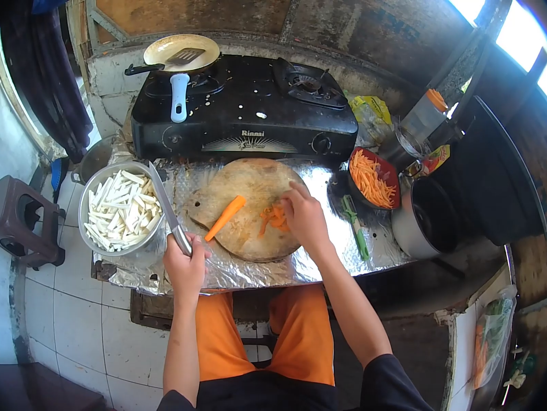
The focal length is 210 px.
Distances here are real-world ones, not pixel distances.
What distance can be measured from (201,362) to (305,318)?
0.263 m

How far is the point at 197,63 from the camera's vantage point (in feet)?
1.411

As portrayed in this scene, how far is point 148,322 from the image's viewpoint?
0.737 meters

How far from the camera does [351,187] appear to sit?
1.673 ft

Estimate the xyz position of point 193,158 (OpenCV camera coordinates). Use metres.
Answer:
(-0.194, -0.115, 0.479)

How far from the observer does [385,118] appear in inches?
30.12

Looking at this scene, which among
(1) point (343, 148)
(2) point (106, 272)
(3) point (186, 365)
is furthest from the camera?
(1) point (343, 148)

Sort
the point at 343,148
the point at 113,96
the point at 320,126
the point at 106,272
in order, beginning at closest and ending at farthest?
the point at 106,272 → the point at 320,126 → the point at 343,148 → the point at 113,96

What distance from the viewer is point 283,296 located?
0.591 metres

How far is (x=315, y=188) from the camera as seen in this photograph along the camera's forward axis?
0.523 meters

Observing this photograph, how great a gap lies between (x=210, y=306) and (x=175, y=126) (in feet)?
1.281

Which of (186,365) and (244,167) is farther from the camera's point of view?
(244,167)

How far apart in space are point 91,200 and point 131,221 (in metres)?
0.119

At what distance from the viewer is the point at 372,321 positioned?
11.11 inches

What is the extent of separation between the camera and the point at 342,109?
0.529 meters

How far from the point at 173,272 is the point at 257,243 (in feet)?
0.565

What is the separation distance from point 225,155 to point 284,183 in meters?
0.163

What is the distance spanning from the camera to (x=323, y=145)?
1.593 ft

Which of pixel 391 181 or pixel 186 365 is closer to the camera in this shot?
pixel 186 365

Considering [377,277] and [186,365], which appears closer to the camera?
[186,365]

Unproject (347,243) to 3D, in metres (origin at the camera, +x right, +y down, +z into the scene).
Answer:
(0.178, 0.091, 0.476)

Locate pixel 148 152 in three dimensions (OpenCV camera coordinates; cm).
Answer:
(-30.2, -12.9, 43.0)

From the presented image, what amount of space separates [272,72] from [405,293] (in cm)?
132.5
